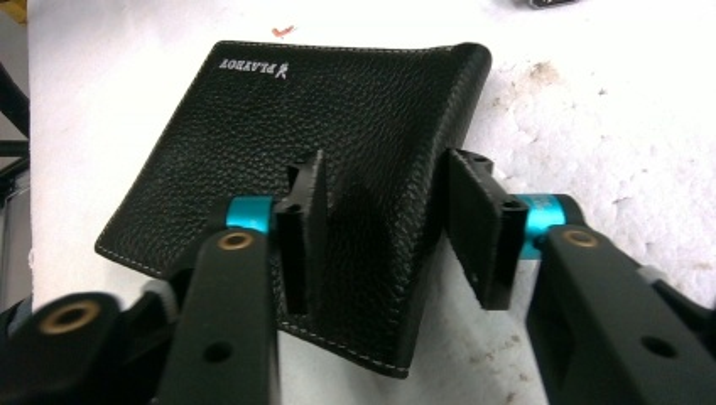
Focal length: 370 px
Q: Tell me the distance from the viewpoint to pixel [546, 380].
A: 69 millimetres.
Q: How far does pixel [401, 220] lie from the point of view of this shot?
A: Looks like 96 millimetres.
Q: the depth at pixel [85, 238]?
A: Roughly 152 millimetres from the viewpoint.
